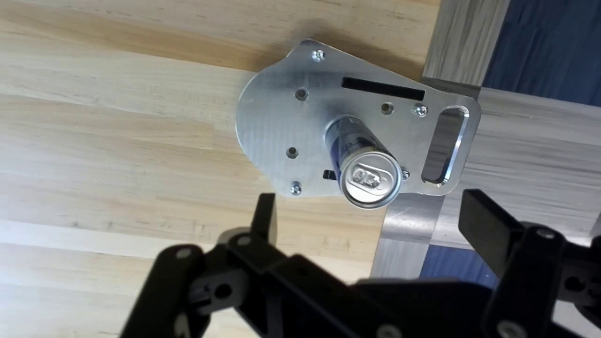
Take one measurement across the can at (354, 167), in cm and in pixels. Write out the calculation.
True span ≈ 4.8 cm
Endpoints: (338, 182), (382, 144)
Apparent span = √((382 − 338)² + (182 − 144)²) = 58 px
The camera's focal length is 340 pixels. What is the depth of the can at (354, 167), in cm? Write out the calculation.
Distance = focal length × true span / apparent span = 340 × 4.8 / 58 = 28.1 cm
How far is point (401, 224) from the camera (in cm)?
130.3
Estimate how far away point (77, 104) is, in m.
0.397
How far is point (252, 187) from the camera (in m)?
0.440
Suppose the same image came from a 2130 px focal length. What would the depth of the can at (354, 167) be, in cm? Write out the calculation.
Distance = focal length × true span / apparent span = 2130 × 4.8 / 58 = 176.3 cm
